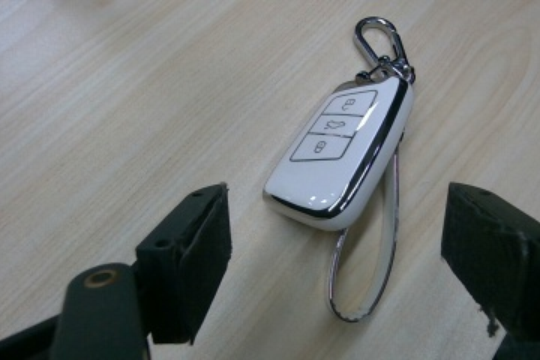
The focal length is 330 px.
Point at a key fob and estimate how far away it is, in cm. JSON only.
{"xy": [329, 171], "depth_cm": 11.7}
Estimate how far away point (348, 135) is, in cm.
12.1
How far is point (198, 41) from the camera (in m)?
0.16
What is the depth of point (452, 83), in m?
0.16
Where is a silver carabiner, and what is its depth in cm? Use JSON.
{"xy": [386, 65], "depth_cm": 15.1}
